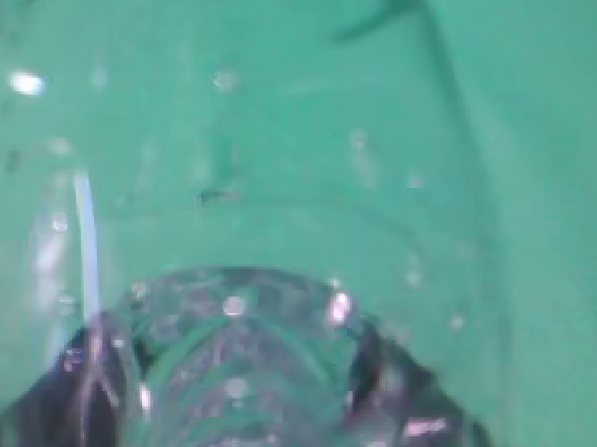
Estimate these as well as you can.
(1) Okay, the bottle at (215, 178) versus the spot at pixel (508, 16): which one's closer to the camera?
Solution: bottle at (215, 178)
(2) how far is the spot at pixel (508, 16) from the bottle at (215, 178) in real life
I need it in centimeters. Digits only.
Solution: 16.8
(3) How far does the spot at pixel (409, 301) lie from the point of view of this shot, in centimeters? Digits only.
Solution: 28.1
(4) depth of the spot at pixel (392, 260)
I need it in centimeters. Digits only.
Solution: 29.0
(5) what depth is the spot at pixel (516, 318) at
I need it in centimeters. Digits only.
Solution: 28.1
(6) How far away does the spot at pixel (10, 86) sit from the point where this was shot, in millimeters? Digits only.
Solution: 331
